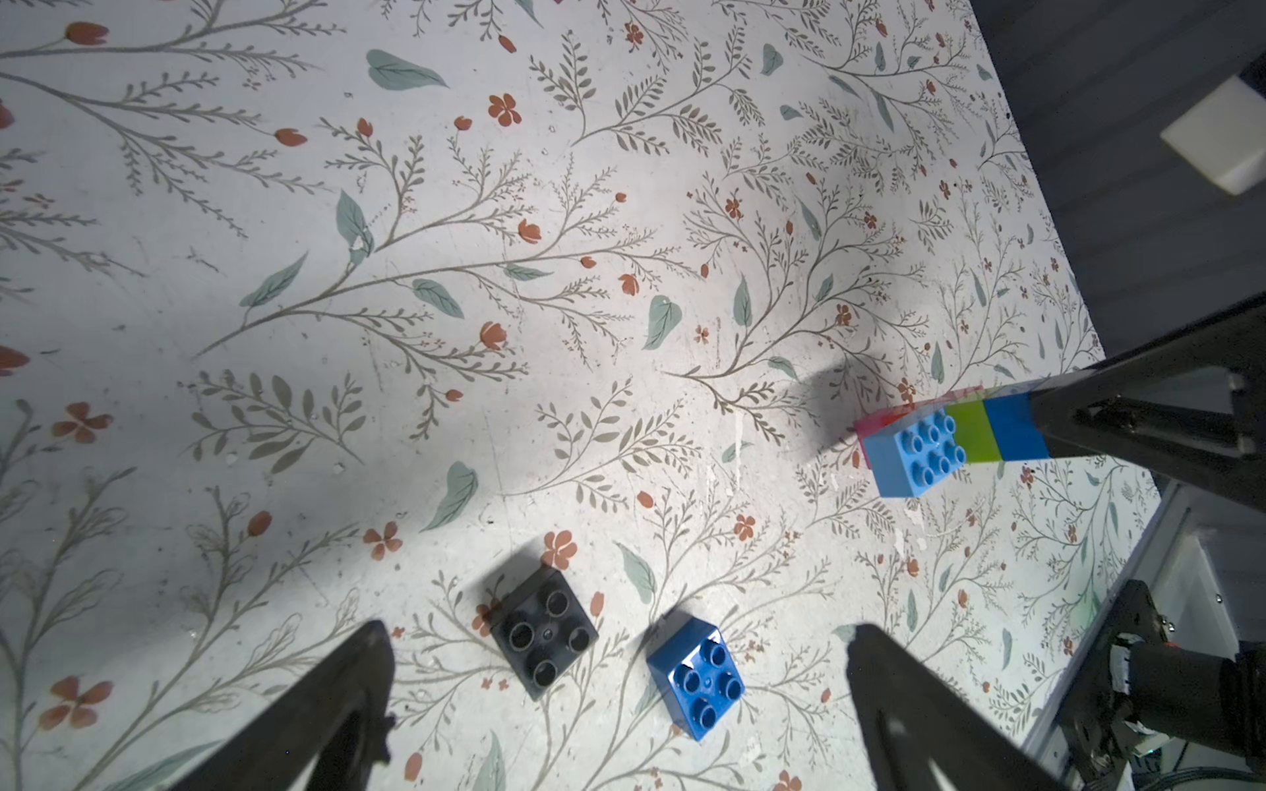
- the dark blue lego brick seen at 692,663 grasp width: 3.5 centimeters
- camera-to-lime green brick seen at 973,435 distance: 23.8 centimeters
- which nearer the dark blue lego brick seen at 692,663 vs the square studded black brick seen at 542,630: the square studded black brick
